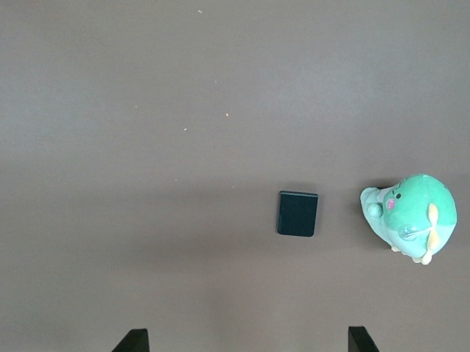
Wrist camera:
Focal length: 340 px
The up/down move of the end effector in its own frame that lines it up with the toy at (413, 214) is 1.9 centimeters up.
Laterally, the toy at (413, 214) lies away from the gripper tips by 21.3 centimeters right.
